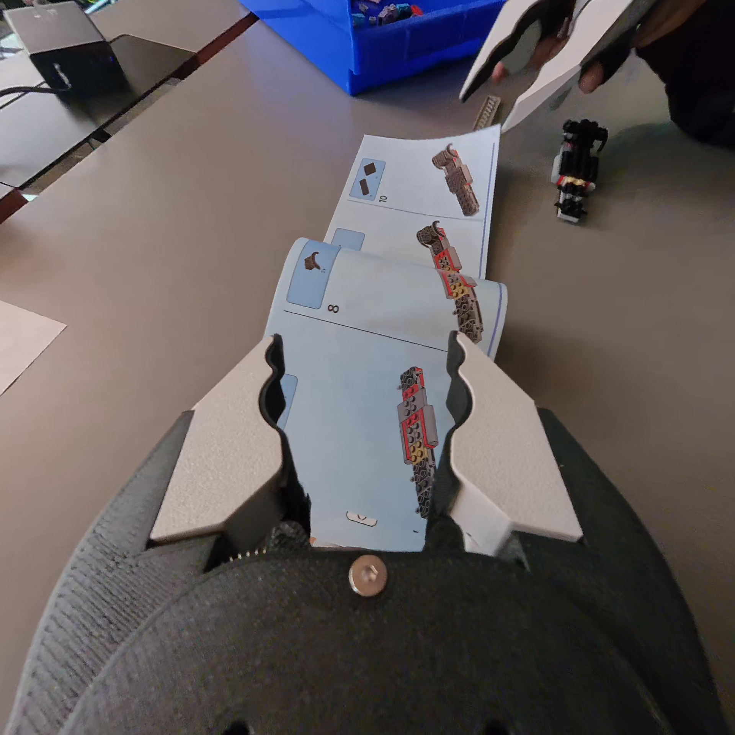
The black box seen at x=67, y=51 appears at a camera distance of 292 mm.
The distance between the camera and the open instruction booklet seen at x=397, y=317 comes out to 172 mm.
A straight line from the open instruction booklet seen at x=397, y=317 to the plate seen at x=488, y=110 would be 314 mm long.
